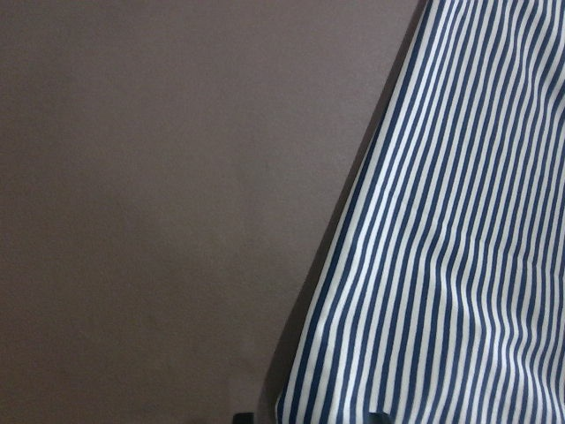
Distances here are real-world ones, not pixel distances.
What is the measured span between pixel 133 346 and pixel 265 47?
14.0 centimetres

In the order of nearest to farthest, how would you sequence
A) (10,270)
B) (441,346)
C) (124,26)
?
1. (10,270)
2. (124,26)
3. (441,346)

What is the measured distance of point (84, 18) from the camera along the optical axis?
16.5 cm

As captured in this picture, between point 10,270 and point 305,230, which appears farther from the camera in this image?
point 305,230

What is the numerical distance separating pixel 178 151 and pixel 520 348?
0.198 meters

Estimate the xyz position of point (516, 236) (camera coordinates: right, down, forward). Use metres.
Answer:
(0.126, 0.012, 0.222)

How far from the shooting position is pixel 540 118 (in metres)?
0.237

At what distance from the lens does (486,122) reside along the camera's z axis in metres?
0.224

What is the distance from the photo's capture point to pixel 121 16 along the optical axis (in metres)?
0.170

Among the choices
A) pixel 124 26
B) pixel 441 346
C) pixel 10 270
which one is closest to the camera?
pixel 10 270

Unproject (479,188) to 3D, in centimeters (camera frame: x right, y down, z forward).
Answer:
(10.5, -1.4, 21.8)

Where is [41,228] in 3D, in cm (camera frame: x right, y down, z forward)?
(-9.0, 0.5, 15.3)

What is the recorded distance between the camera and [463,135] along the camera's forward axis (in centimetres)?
21.9

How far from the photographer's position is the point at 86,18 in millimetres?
165

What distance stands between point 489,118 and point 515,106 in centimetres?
2.1

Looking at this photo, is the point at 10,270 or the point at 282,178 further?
the point at 282,178

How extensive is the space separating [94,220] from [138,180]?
23 millimetres

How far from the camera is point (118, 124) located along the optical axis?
165mm

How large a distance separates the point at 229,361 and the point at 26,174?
107 millimetres

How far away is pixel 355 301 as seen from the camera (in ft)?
0.612

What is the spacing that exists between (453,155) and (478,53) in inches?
2.44

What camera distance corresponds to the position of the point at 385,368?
188 mm

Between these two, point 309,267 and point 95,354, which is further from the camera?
point 309,267
